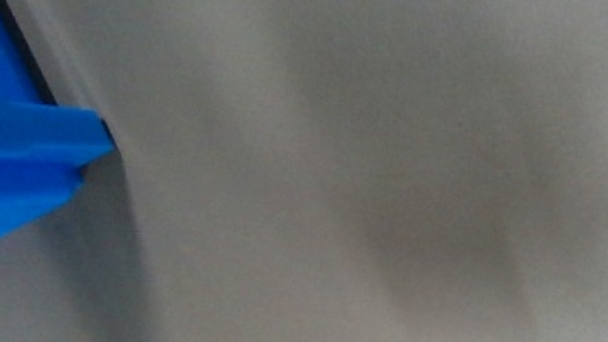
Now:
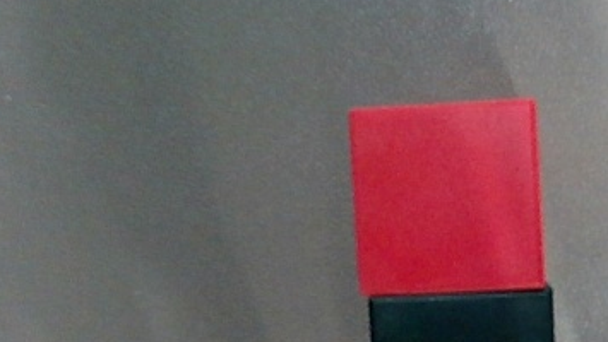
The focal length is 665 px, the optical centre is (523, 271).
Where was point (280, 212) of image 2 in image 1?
out of view
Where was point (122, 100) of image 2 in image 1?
out of view
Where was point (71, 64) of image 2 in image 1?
out of view
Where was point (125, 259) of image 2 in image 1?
out of view
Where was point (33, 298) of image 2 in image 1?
out of view
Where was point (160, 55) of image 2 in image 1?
out of view
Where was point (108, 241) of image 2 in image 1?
out of view
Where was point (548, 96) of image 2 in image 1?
out of view
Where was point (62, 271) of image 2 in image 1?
out of view
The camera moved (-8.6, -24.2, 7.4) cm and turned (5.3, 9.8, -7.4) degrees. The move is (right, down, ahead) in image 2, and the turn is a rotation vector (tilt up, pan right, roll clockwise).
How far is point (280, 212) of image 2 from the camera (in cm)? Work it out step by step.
In image 1: out of view, so can't triangulate
Depth by eye ≈ 15.4 cm
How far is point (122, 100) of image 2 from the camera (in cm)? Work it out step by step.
In image 1: out of view, so can't triangulate
Depth by eye ≈ 15.2 cm
